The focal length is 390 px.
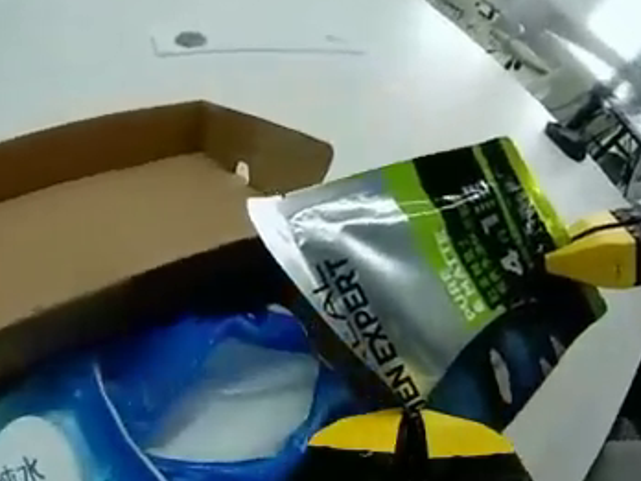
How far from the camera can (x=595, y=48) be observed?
287.1 cm

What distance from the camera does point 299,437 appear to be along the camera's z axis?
151 mm

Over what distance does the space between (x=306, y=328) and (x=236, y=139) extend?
129 millimetres

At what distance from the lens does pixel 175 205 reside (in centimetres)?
20.4

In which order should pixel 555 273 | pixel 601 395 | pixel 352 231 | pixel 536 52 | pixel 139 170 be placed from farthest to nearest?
pixel 536 52
pixel 601 395
pixel 139 170
pixel 555 273
pixel 352 231

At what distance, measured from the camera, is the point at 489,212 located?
0.532ft

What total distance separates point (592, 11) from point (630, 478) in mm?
4542

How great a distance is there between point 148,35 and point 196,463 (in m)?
0.44

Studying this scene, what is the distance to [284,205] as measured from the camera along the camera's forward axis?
127mm

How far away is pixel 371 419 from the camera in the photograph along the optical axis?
95mm

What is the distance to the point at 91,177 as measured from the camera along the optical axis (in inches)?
9.51

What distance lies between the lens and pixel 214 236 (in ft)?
0.56

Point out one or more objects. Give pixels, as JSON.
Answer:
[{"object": "open cardboard shoe box", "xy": [46, 223]}]

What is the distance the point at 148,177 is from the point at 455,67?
1.934 feet

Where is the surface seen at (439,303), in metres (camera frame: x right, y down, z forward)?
(0.044, 0.024, 0.140)

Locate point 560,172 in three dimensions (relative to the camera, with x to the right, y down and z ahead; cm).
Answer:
(38.6, -11.3, 53.7)

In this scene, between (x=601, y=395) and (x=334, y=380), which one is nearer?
(x=334, y=380)

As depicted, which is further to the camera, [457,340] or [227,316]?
[227,316]
